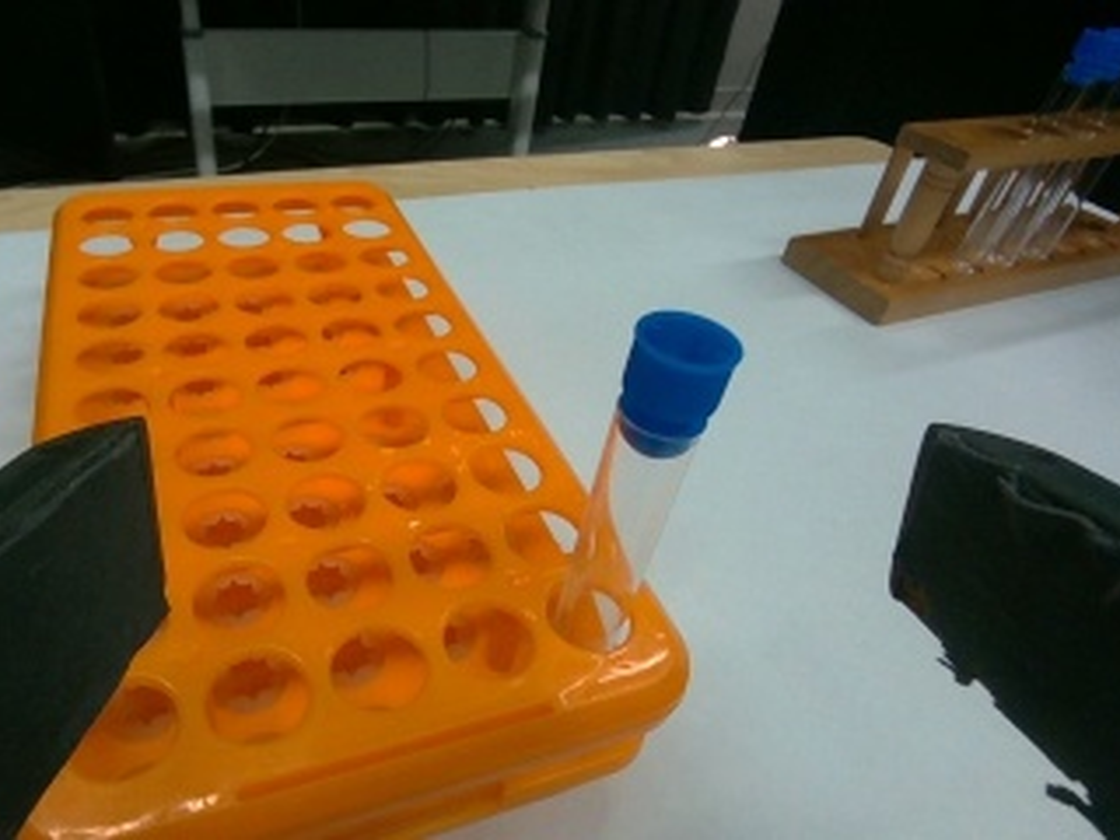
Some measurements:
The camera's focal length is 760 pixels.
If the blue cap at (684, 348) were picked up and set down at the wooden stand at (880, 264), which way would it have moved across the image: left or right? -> right
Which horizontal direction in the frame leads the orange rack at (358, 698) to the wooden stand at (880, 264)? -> right
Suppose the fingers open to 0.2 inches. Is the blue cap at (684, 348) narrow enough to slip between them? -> nope
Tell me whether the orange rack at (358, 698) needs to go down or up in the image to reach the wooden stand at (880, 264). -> up
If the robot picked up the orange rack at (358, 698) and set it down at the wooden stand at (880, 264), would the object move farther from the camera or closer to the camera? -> farther
